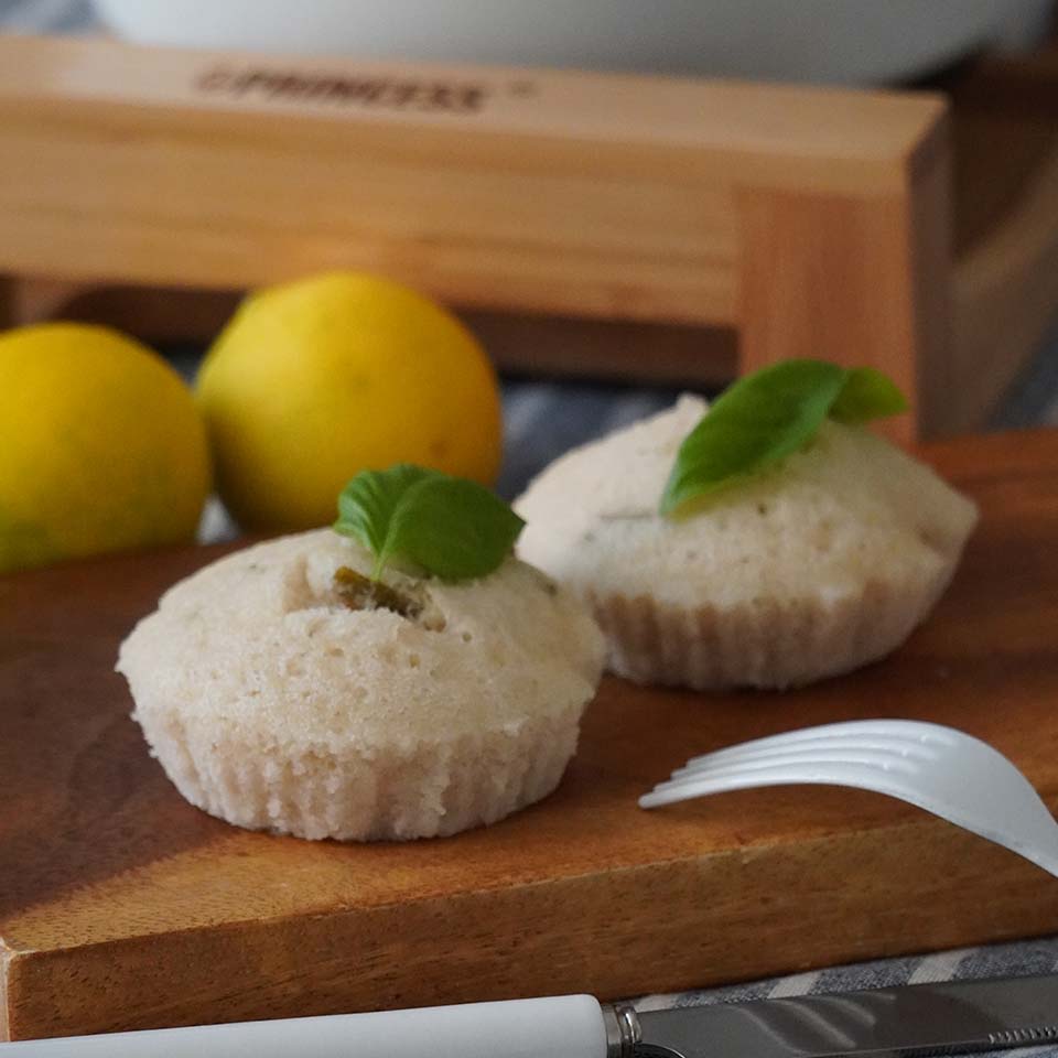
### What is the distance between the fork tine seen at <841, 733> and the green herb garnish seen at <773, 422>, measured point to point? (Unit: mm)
65

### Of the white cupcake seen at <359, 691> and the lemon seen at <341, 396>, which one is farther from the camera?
lemon

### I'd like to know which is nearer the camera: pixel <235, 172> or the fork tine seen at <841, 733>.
fork tine seen at <841, 733>

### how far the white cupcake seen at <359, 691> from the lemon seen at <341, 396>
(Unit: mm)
127

